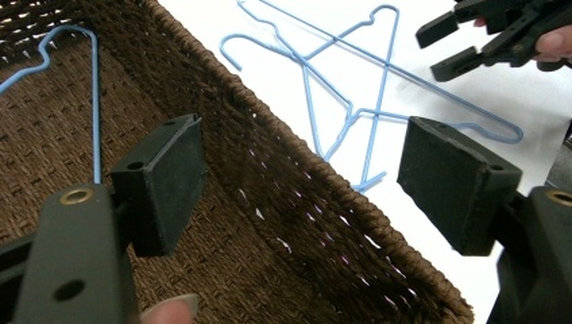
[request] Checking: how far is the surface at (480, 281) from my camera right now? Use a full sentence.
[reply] The distance from the camera to the surface at (480, 281) is 0.25 metres.
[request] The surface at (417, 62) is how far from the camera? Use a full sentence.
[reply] The scene depth at the surface at (417, 62) is 0.39 metres.
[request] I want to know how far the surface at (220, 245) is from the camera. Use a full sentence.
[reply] From where the picture was taken, the surface at (220, 245) is about 0.21 metres away.
